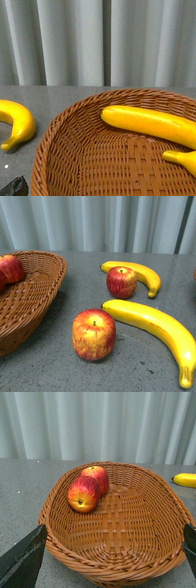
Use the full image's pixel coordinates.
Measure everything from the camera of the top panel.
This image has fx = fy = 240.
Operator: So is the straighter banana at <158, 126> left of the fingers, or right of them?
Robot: right
